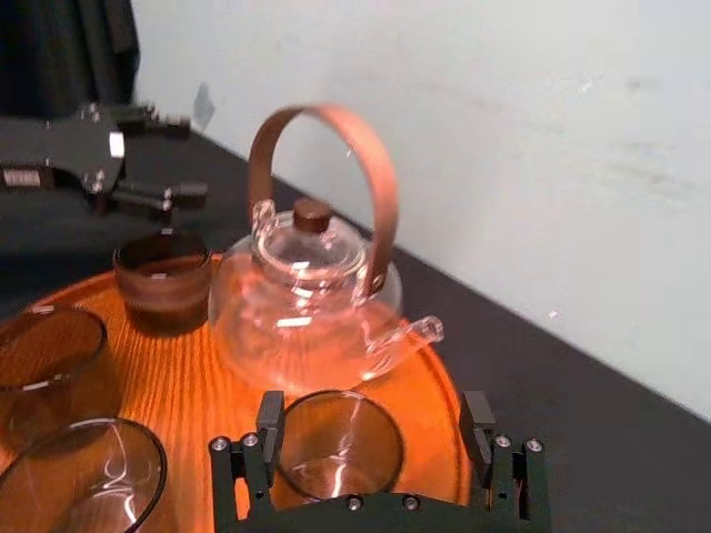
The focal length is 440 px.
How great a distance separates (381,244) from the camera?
25.7 cm

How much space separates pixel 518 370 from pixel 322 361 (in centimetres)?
17.9

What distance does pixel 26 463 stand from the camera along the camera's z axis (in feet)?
0.611

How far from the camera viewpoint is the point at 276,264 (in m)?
0.284

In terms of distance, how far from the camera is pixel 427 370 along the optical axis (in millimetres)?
343

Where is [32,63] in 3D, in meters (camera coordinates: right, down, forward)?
(-0.619, -0.399, 0.825)

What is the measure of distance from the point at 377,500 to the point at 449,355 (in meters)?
0.258

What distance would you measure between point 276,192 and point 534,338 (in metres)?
0.390

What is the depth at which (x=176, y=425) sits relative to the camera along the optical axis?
27.7 cm

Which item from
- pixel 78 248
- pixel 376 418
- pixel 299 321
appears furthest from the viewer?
pixel 78 248

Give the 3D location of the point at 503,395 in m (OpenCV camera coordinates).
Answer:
(0.113, 0.096, 0.340)

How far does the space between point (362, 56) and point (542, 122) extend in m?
0.221

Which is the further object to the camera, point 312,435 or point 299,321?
point 299,321

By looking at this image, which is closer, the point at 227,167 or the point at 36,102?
the point at 227,167

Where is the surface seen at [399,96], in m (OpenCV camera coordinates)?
(0.044, -0.190, 0.468)

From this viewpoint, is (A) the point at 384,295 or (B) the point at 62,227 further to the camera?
(B) the point at 62,227

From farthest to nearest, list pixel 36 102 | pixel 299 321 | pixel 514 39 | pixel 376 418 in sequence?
pixel 36 102 > pixel 514 39 > pixel 299 321 > pixel 376 418

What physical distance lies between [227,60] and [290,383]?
1.868 feet

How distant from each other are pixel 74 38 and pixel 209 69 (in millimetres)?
310

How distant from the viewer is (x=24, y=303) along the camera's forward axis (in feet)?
1.173

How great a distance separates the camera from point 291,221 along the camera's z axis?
0.308m

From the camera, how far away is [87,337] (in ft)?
0.915

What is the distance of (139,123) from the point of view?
13.33 inches
